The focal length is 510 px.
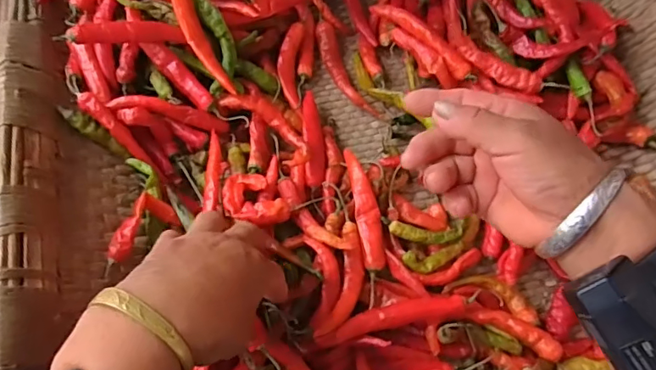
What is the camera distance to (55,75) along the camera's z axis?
0.42 meters

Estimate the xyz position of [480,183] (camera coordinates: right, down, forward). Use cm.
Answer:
(9.5, -0.1, 31.8)

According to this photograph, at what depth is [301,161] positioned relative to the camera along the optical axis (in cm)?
41.6

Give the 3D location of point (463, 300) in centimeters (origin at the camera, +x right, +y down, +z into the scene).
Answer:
(9.9, 8.4, 37.4)

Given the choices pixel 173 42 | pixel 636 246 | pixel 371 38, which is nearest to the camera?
pixel 636 246

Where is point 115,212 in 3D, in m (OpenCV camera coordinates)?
(-0.164, 0.021, 0.396)

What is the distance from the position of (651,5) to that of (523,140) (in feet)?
1.02

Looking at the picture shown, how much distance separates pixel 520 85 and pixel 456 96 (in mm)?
143

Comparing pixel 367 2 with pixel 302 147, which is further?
pixel 367 2

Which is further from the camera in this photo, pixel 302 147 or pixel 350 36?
pixel 350 36

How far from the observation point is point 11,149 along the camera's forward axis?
0.35 m

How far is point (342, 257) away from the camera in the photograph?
0.39 meters

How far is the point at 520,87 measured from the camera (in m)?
0.43

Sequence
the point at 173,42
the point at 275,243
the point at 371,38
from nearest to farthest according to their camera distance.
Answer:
1. the point at 275,243
2. the point at 173,42
3. the point at 371,38

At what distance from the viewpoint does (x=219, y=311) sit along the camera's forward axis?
0.828 feet

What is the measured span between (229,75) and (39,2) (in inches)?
7.13

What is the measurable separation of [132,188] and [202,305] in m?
0.21

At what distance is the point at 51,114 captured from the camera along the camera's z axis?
0.39 m

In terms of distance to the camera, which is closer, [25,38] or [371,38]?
[25,38]

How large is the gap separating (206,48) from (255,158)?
0.333 ft

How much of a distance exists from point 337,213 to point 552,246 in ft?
0.56

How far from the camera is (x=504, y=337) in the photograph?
1.231ft

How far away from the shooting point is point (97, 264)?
14.27 inches
